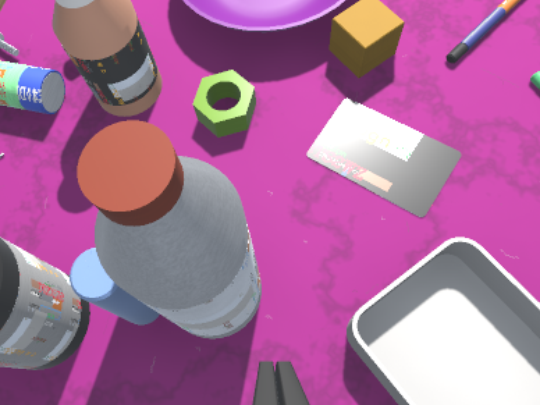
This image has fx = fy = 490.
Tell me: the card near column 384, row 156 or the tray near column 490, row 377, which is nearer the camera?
The tray.
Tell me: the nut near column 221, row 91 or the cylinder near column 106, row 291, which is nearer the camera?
The cylinder.
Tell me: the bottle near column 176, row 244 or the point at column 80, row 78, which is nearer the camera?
The bottle near column 176, row 244.
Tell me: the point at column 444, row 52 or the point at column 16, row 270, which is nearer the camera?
The point at column 16, row 270.
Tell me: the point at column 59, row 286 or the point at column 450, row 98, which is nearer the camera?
The point at column 59, row 286.
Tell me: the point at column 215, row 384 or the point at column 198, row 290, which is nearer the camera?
The point at column 198, row 290.
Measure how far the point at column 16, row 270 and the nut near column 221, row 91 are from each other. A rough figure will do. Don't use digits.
Nineteen centimetres.
